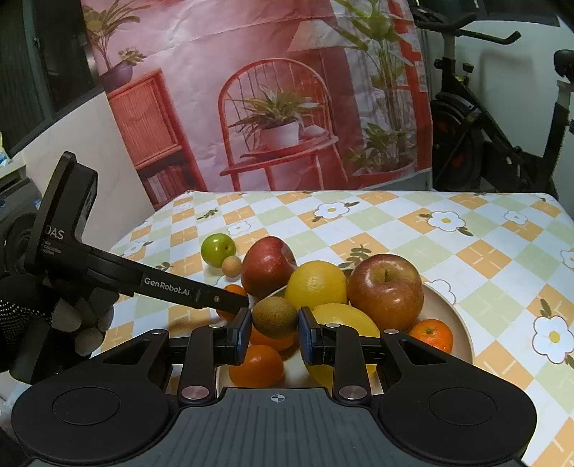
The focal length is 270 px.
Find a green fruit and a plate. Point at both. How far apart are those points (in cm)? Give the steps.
Green fruit: pixel (218, 247), depth ≈ 33.9 cm
Plate: pixel (435, 307), depth ≈ 19.0 cm
Difference across the image ≈ 21.2 cm
Depth difference = 33.9 − 19.0 = 14.9 cm
Straight-line distance = √(difference across the image² + depth difference²) = √(21.2² + 14.9²) = 25.9 cm
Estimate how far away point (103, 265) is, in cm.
14.1
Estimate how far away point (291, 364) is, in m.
0.207
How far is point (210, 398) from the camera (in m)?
0.056
